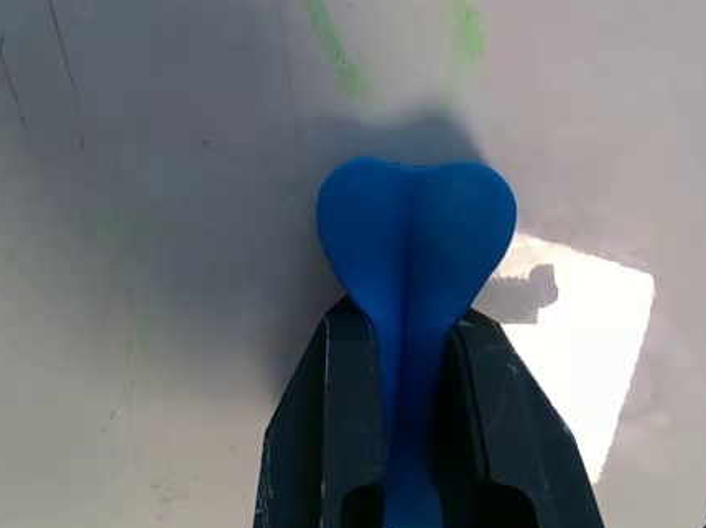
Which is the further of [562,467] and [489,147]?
[489,147]

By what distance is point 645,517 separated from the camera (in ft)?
0.52

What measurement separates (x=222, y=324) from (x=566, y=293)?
0.07 metres

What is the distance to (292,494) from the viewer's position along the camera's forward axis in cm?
7.6

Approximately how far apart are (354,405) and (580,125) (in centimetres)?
6.9

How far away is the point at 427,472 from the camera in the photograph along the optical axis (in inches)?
4.25

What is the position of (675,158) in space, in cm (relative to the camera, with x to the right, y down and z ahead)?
(6.1, -2.0, 12.3)

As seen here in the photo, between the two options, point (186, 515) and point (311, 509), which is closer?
point (311, 509)

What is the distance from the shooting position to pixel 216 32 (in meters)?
0.11

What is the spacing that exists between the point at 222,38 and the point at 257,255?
4.1 centimetres

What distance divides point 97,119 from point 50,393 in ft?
0.19

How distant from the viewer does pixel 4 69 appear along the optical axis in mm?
112

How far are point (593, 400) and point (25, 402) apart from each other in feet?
0.40

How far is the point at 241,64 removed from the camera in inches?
4.48

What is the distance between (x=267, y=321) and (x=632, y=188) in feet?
0.25

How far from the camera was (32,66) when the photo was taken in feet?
0.37

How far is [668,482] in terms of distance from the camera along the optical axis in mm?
155

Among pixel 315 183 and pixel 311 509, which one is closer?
pixel 311 509

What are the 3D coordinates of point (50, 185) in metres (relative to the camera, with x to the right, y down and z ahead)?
(-0.056, -0.015, 0.119)

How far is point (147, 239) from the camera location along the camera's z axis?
0.12 m

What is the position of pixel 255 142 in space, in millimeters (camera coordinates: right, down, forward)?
(-18, -22, 119)
